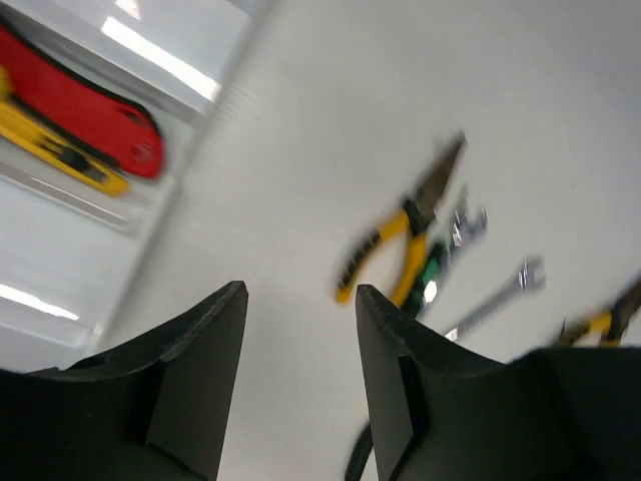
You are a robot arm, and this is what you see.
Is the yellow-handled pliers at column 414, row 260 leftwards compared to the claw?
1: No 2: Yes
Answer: 1
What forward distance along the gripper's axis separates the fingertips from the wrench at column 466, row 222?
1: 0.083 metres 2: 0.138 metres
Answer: 2
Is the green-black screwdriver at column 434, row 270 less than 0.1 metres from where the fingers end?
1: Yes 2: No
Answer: 2
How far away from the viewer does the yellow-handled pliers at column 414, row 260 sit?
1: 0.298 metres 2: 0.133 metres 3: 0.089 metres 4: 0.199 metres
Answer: 1
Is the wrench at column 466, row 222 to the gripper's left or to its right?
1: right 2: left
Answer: 1
